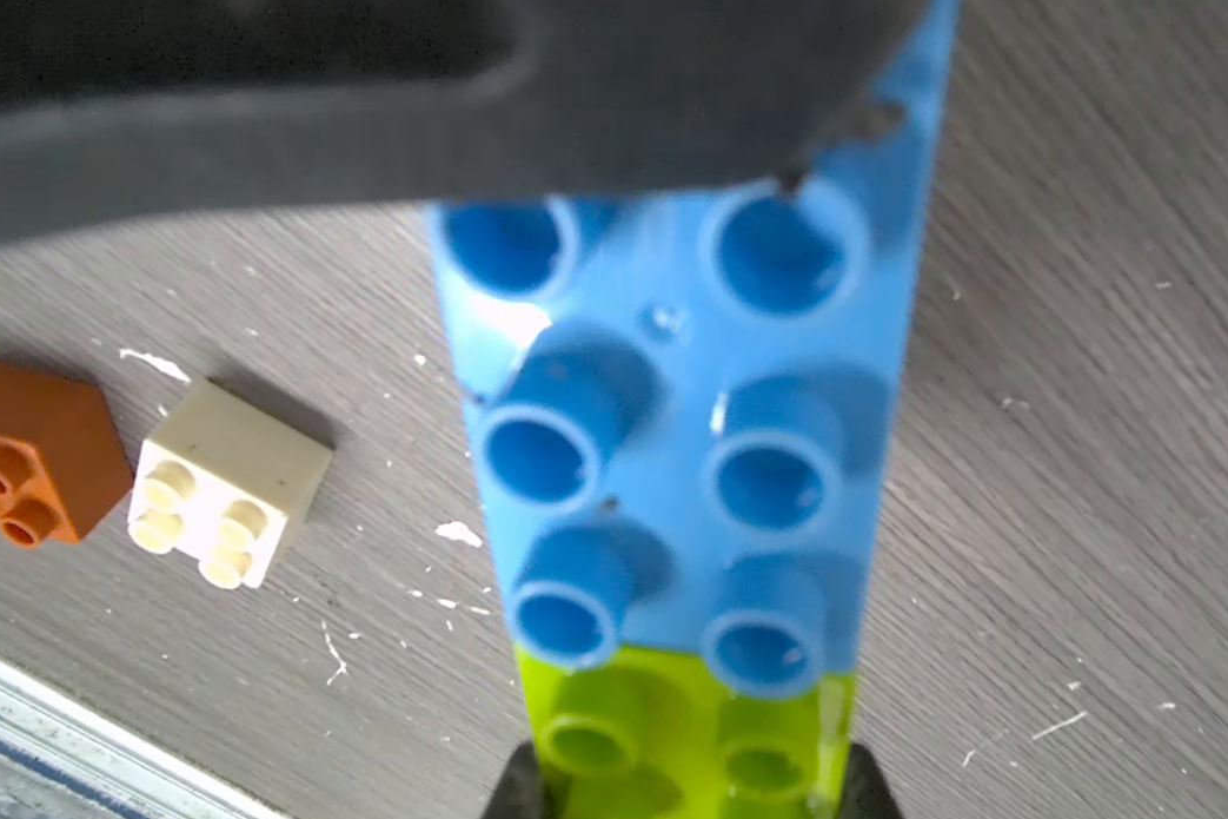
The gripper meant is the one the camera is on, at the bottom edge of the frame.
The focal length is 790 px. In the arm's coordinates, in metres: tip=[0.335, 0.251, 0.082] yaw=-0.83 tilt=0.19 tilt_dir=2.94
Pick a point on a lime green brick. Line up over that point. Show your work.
Lime green brick: pixel (694, 798)
Spot straight below the gripper: (775, 789)
Error right in the picture ≈ -0.008 m
Error up in the picture ≈ 0.012 m
Picture right, in the arm's axes = (cos(yaw), sin(yaw)) = (cos(-0.83), sin(-0.83)) = (0.675, -0.738)
Picture up, in the arm's axes = (-sin(yaw), cos(yaw)) = (0.738, 0.675)
Move = error right * picture right + error up * picture up = -0.008 * (0.675, -0.738) + 0.012 * (0.738, 0.675) = (0.003, 0.014) m
Target = tip + move = (0.335, 0.251) + (0.003, 0.014) = (0.338, 0.265) m
Length of the move = sqrt(0.003^2 + 0.014^2) = 0.014 m
Lined up before moving (within 0.02 m)? 0.014 < 0.02, so yes
